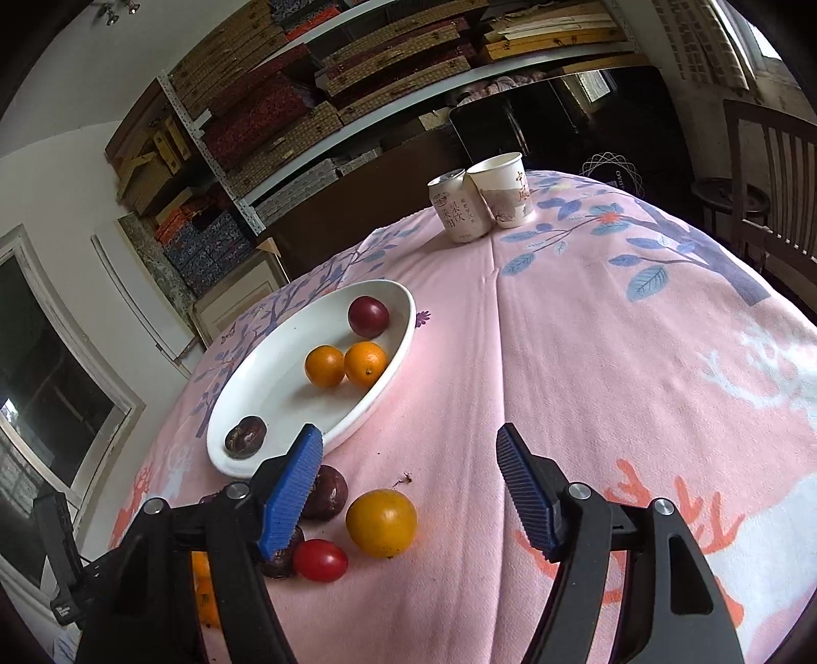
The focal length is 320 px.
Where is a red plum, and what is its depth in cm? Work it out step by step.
Position in the image: (368, 317)
Opposite edges: (352, 302), (383, 332)
Size in pixels = sqrt((383 - 352)^2 + (332 - 302)^2) = 43 px
True size: about 4.2 cm
Distance = focal length * true size / size in pixels = 320 * 4.2 / 43 = 31.3 cm
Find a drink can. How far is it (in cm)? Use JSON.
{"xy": [458, 207], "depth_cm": 36.4}
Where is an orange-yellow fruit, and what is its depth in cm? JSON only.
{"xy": [382, 521], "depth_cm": 13.4}
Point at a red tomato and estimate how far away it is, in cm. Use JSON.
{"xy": [320, 561], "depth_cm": 13.7}
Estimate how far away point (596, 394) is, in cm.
15.3
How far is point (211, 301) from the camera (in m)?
1.316
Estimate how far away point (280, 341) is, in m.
0.388
